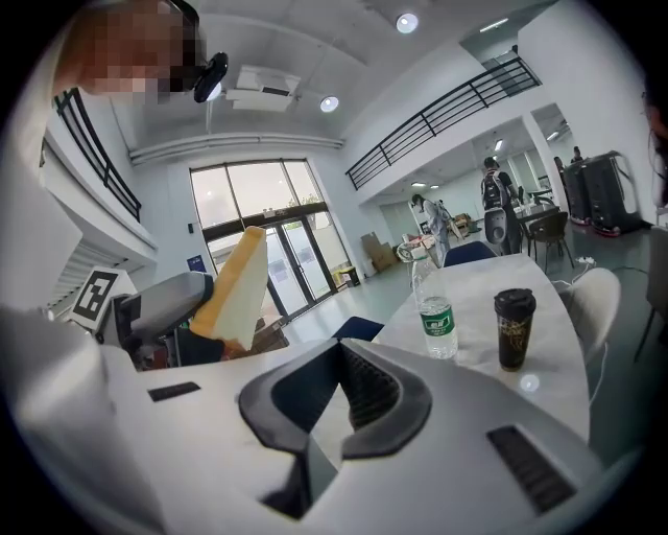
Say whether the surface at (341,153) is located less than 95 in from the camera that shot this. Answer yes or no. no
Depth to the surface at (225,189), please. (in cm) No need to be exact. approximately 321 cm
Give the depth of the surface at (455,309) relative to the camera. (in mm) approximately 548 mm
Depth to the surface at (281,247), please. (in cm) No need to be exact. approximately 388 cm
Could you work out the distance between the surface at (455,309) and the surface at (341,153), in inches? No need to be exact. approximately 247 in
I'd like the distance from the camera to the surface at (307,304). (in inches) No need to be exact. approximately 157 in
